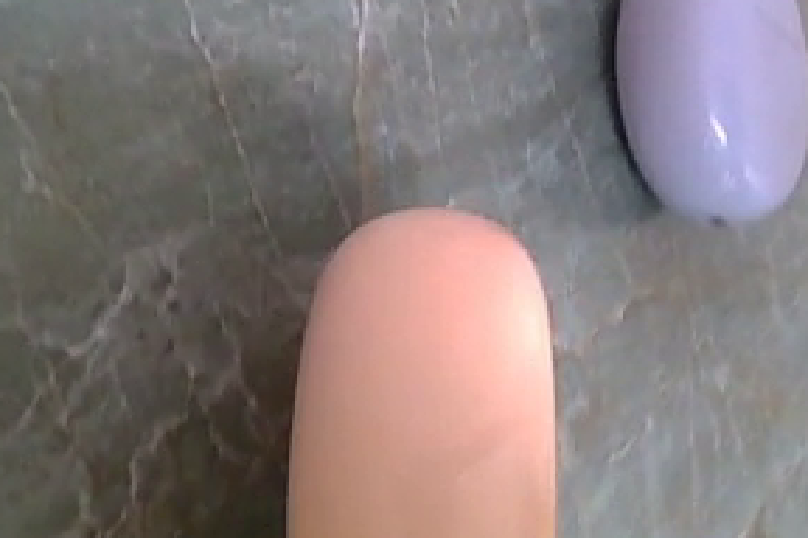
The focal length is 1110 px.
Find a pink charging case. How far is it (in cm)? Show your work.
Position in the image: (425, 452)
Edges: (286, 530), (558, 522)
Size in pixels = sqrt((558 - 286)^2 + (530 - 522)^2) = 272 px
Actual size: about 1.9 cm
Distance = focal length * actual size / size in pixels = 1110 * 1.9 / 272 = 7.8 cm
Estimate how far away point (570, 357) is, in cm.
16.0
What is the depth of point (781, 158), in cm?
17.9
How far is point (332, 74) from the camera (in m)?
0.12
